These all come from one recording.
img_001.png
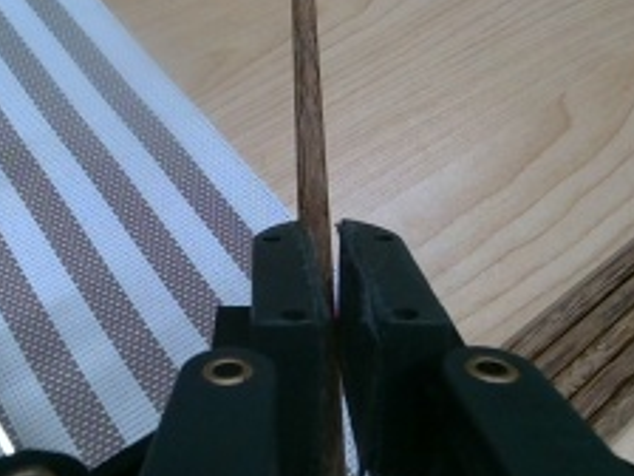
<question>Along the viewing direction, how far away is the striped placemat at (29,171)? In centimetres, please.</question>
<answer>20.3</answer>
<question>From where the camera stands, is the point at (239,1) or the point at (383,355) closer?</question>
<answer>point at (383,355)</answer>
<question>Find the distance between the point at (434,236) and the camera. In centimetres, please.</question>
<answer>20.9</answer>
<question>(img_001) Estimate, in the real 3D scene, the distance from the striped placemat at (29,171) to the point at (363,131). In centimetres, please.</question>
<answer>12.0</answer>
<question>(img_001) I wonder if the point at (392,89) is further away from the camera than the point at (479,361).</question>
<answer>yes</answer>
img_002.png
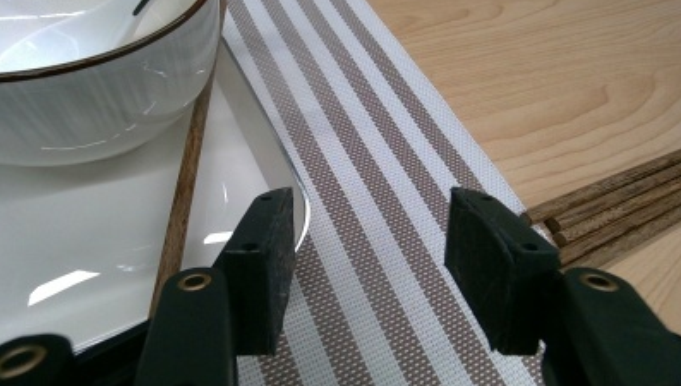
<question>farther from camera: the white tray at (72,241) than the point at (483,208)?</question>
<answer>yes</answer>
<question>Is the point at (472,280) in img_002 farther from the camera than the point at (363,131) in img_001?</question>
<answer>no</answer>
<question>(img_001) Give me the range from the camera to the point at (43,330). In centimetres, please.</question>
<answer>17.4</answer>
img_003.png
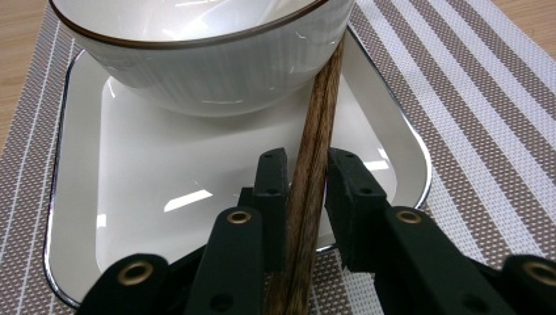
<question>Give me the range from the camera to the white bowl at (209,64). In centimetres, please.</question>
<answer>8.2</answer>
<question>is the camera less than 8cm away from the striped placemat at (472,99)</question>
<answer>no</answer>
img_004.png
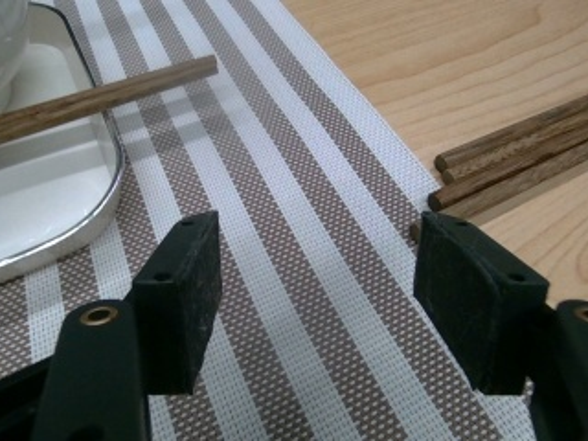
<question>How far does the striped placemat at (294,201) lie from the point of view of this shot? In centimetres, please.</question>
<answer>15.0</answer>
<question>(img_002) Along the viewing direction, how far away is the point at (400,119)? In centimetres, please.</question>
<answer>20.0</answer>
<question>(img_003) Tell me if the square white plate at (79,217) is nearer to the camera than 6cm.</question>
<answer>no</answer>
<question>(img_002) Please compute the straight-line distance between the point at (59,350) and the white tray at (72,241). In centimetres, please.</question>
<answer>9.8</answer>
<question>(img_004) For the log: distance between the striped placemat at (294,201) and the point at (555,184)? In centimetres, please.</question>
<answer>9.9</answer>
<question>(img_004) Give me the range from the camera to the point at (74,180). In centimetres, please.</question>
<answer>15.1</answer>
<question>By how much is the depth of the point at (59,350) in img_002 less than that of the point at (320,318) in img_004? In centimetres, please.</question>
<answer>7.2</answer>
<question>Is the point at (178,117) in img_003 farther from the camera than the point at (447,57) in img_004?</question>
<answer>no</answer>
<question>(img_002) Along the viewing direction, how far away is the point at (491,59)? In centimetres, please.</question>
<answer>24.5</answer>
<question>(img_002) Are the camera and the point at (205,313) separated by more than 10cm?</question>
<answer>no</answer>
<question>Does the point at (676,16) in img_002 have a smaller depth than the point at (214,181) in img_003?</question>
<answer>no</answer>
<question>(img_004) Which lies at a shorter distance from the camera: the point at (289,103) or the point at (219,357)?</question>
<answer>point at (219,357)</answer>
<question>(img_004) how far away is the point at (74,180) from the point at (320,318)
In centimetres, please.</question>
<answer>10.7</answer>
